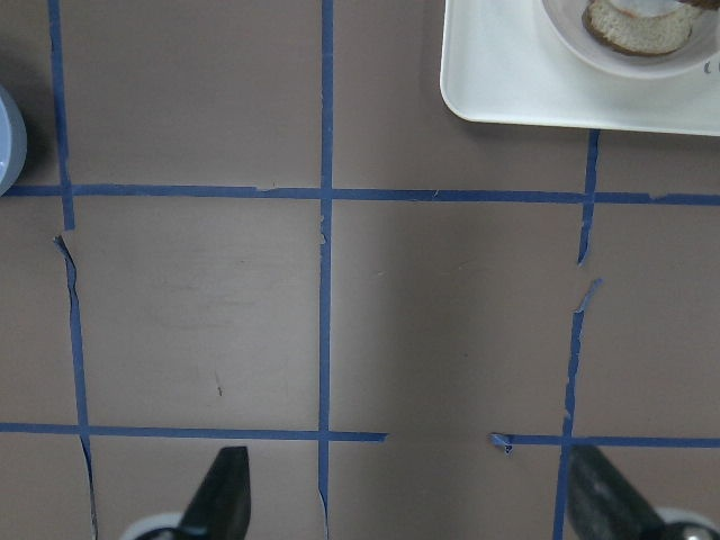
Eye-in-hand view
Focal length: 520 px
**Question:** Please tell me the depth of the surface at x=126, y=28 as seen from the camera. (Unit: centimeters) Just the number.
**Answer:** 45.7

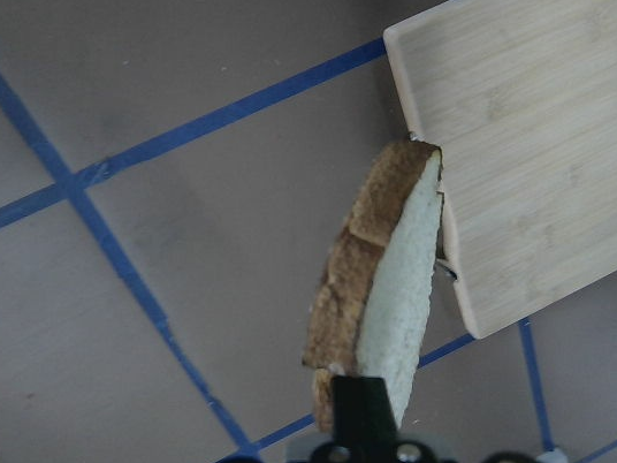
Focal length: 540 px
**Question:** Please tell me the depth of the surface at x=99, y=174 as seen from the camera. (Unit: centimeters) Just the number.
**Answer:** 28.5

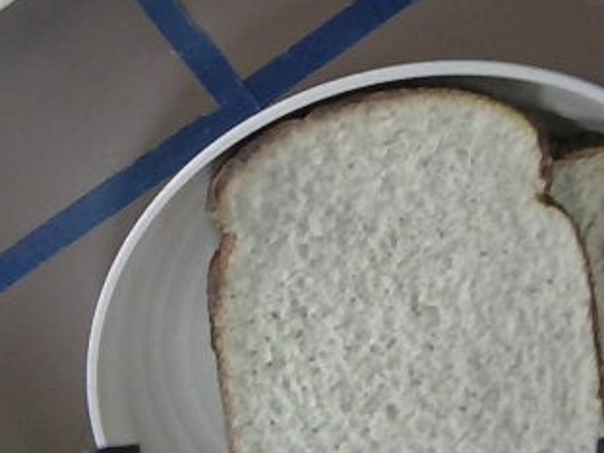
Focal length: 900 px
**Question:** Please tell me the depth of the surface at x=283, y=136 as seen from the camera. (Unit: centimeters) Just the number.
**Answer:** 23.1

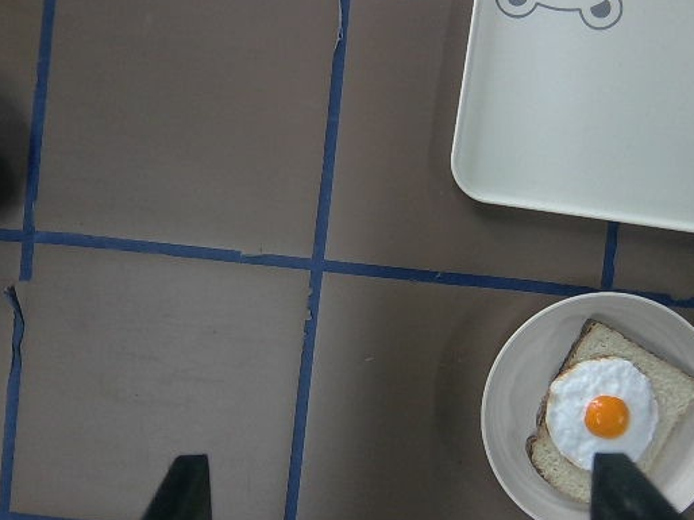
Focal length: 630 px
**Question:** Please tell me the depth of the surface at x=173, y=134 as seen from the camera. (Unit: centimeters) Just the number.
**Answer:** 51.3

